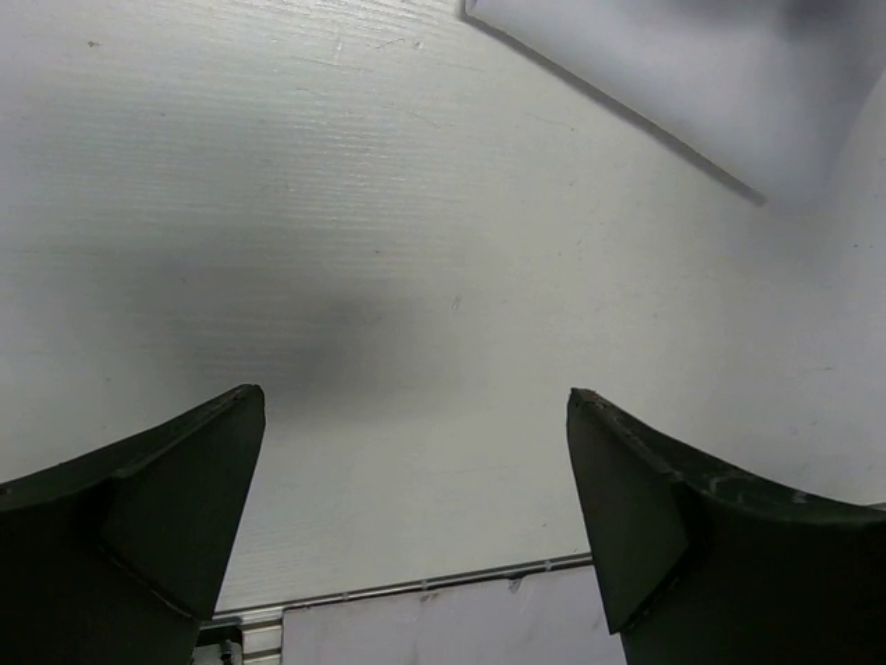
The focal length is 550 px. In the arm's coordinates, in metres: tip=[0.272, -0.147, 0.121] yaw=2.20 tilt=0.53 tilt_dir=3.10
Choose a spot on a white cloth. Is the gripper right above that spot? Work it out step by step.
White cloth: at (762, 83)
Spot straight below the gripper: (338, 269)
Error right in the picture ≈ 0.210 m
Error up in the picture ≈ 0.072 m
Picture right, in the arm's axes = (cos(yaw), sin(yaw)) = (cos(2.20), sin(2.20)) = (-0.589, 0.808)
Picture up, in the arm's axes = (-sin(yaw), cos(yaw)) = (-0.808, -0.589)
Move = error right * picture right + error up * picture up = 0.210 * (-0.589, 0.808) + 0.072 * (-0.808, -0.589) = (-0.182, 0.127) m
Target = tip + move = (0.272, -0.147) + (-0.182, 0.127) = (0.090, -0.020) m
Length of the move = sqrt((-0.182)^2 + 0.127^2) = 0.222 m
Lined up (within 0.02 m)? 0.222 >= 0.02, so no
